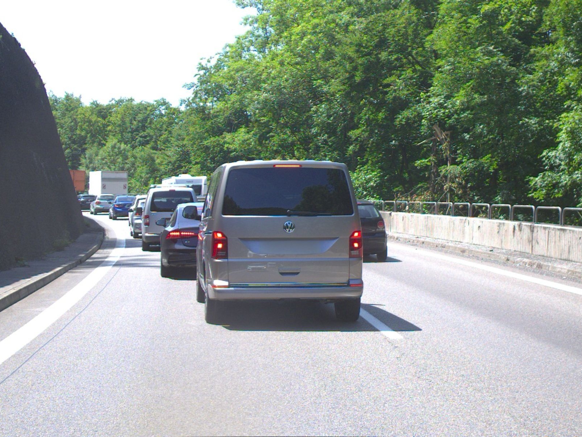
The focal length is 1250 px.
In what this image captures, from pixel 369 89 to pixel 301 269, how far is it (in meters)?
53.5

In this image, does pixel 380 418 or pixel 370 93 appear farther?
pixel 370 93

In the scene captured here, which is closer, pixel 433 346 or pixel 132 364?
pixel 132 364

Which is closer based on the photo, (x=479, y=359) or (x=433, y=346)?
(x=479, y=359)

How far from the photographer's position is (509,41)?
46094mm

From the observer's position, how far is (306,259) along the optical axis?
1386cm

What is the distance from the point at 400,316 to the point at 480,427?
767cm

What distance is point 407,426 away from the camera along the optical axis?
27.4ft

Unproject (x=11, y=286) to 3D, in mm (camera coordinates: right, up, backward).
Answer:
(-4232, -1020, -18834)

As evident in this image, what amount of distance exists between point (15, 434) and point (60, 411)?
0.99 meters

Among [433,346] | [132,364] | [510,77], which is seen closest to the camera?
[132,364]

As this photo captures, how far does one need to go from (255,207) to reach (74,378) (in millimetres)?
3900

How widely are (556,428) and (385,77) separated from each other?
183ft

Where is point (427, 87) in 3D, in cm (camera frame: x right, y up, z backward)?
(617, 588, -5659)

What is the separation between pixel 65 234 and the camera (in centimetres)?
3281

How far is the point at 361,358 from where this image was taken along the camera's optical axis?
1189 cm

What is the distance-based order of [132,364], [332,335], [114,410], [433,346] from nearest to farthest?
[114,410]
[132,364]
[433,346]
[332,335]

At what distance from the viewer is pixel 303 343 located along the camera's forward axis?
13112 mm

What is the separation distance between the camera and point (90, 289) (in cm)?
2041

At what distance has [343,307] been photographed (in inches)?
583

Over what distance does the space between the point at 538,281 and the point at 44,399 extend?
14.3 m

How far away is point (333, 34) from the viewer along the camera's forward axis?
2751 inches

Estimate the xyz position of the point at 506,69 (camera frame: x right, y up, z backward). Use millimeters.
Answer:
(7976, 5478, -46288)
